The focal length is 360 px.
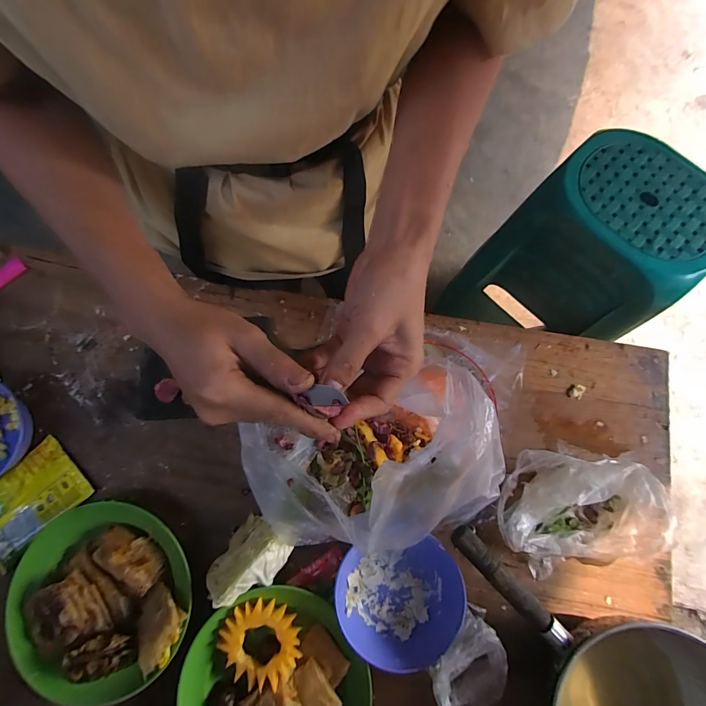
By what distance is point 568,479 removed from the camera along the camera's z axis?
45.1 centimetres

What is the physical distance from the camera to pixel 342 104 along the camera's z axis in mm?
253

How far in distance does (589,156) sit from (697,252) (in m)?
0.251

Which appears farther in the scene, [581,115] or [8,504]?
[581,115]

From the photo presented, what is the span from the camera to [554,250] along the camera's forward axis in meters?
0.721

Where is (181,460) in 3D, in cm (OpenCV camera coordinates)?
(-23.9, 14.9, 50.8)

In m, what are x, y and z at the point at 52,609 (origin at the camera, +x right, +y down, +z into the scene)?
(-0.361, 0.308, 0.437)

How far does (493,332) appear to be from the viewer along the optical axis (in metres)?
0.533

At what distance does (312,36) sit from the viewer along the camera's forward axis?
20.9 centimetres

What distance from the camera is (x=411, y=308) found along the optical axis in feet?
0.824

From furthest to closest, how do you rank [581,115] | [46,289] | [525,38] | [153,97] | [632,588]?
1. [581,115]
2. [46,289]
3. [632,588]
4. [525,38]
5. [153,97]

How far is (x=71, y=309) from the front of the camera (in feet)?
1.854

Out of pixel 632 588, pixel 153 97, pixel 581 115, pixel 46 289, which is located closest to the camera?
pixel 153 97

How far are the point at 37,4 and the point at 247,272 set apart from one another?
0.312m

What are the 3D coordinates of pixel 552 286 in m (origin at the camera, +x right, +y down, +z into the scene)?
(0.442, -0.146, 0.807)

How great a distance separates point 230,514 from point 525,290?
792mm

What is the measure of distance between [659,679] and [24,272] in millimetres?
1057

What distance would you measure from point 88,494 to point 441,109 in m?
0.618

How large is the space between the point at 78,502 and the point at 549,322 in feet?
3.330

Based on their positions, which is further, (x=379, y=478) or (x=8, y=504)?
(x=8, y=504)

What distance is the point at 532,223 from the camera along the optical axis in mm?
732

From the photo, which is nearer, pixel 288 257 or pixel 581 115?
pixel 288 257

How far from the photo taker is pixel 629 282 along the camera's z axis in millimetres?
636
